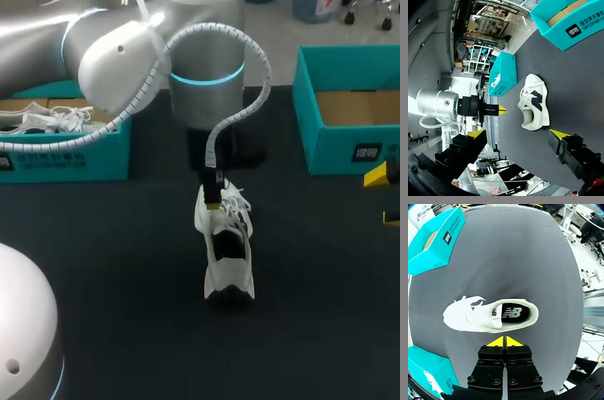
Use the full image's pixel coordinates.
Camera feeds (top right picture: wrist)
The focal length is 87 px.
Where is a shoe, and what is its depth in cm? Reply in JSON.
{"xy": [534, 105], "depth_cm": 36.4}
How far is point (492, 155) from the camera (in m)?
1.98
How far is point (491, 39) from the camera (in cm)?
267.1
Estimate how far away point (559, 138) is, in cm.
7.5
